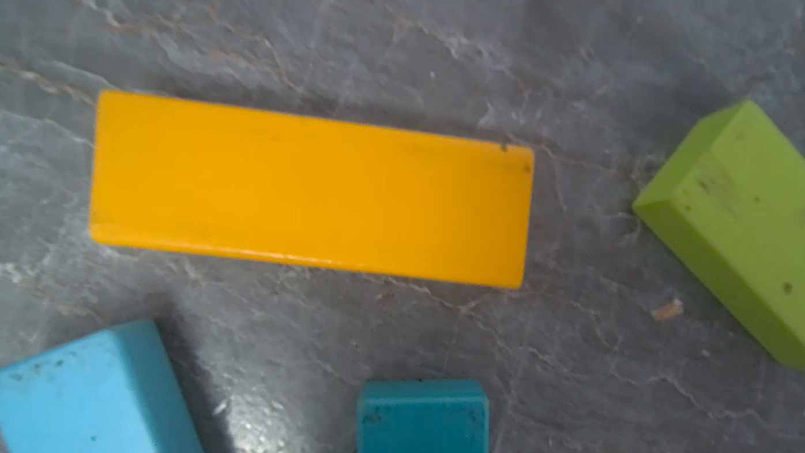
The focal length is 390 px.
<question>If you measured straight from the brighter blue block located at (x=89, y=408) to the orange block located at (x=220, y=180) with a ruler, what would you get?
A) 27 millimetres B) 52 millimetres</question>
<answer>B)</answer>
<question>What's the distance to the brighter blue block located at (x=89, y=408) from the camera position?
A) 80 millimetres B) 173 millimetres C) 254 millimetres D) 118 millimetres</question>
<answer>A)</answer>
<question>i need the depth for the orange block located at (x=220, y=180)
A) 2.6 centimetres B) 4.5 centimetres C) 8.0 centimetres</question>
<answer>C)</answer>
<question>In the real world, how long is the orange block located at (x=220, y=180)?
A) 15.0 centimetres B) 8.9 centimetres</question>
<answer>B)</answer>
